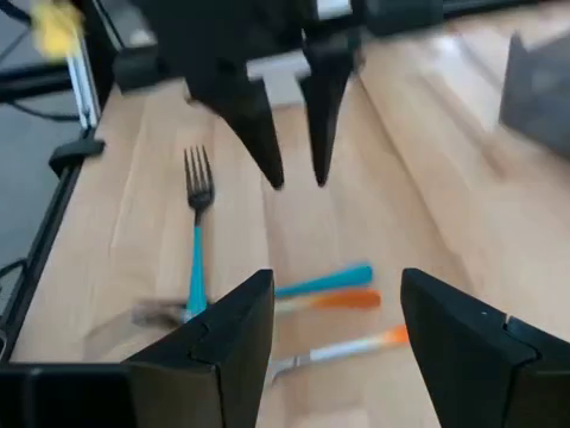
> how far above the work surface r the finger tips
15.0 cm
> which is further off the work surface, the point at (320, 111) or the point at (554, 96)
the point at (320, 111)
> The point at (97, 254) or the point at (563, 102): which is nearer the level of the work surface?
the point at (97, 254)
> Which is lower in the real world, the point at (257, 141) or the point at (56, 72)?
the point at (56, 72)
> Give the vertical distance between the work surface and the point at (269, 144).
10.0 cm
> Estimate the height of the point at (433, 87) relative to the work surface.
0.0 cm
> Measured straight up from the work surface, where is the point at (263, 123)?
11.1 cm
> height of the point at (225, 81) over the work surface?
14.3 cm
